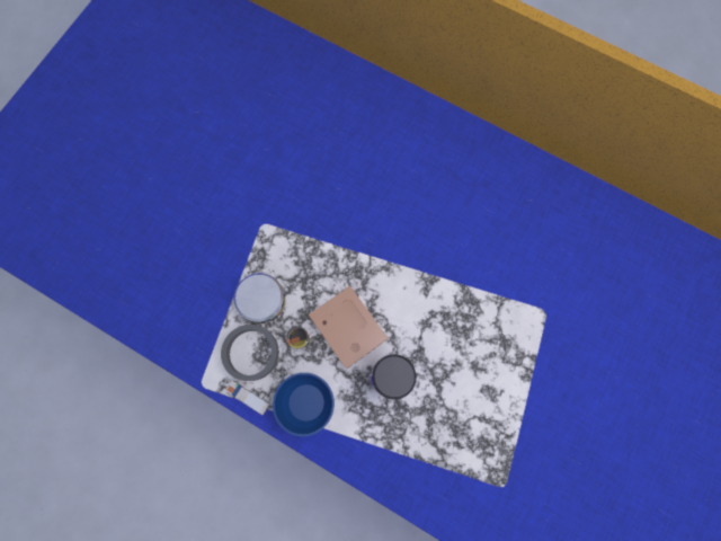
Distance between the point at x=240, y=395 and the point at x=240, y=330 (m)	0.11 m
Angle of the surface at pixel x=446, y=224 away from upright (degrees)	90°
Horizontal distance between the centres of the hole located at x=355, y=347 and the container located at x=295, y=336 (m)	0.10 m
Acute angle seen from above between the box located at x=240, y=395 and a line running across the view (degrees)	31°
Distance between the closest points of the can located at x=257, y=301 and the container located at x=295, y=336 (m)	0.04 m
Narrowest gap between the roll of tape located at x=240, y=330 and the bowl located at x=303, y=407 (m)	0.03 m
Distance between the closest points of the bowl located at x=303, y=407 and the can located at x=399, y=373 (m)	0.06 m
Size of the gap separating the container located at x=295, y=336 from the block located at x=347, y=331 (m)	0.02 m
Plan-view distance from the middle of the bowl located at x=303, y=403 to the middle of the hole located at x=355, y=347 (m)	0.12 m
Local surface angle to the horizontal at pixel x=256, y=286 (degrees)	0°
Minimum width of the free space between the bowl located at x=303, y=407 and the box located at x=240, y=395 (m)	0.02 m
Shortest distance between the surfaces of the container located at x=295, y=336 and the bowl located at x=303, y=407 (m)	0.04 m
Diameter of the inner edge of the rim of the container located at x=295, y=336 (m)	0.03 m
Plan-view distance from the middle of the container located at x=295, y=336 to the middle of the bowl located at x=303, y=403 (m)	0.11 m
